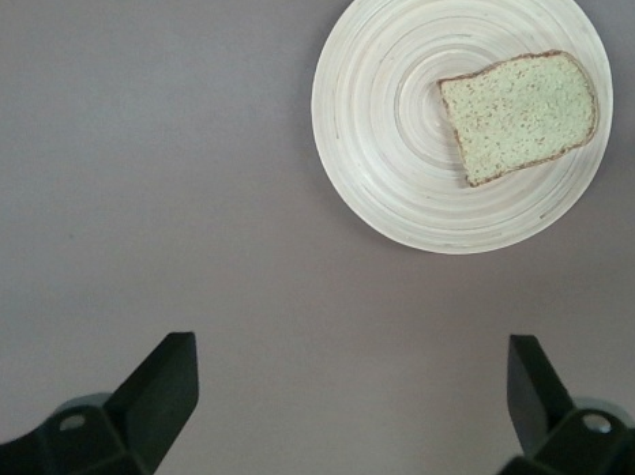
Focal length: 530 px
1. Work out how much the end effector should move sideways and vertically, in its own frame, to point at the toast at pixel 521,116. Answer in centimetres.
The gripper should go 14.7cm right and 8.0cm up.
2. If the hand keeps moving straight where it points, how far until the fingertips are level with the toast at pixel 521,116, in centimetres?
Roughly 38.0cm.
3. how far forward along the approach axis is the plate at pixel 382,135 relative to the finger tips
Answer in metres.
I'd say 0.404m.
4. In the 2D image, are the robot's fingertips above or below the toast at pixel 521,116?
In the 2D image, the robot's fingertips are below the toast at pixel 521,116.
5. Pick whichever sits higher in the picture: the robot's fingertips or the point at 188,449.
In the picture, the robot's fingertips appear higher than the point at 188,449.
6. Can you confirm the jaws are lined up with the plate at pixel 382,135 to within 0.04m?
No
